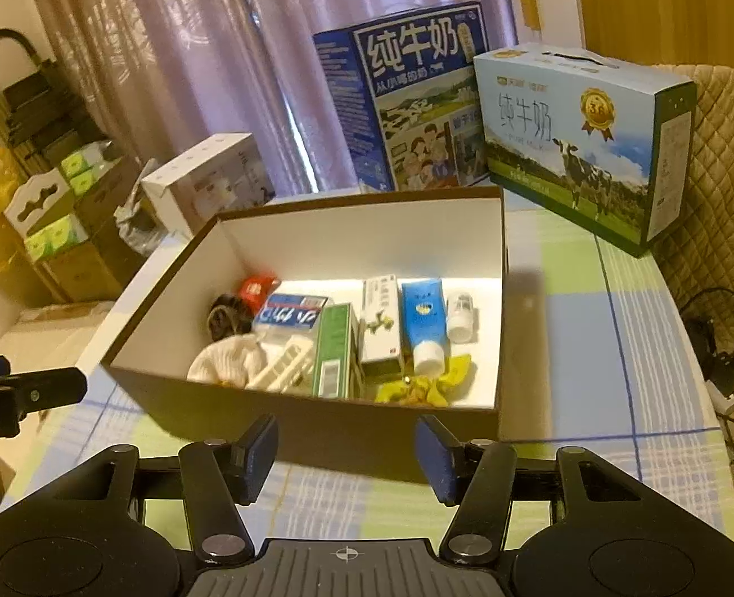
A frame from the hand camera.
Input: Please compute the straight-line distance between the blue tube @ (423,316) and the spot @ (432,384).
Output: 83 millimeters
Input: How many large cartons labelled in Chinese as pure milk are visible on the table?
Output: There are two such cartons on the table.
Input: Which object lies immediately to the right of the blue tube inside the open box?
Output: A small white bottle
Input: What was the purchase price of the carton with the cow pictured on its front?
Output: Cannot be determined from the photo
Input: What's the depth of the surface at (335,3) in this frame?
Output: 1160 millimeters
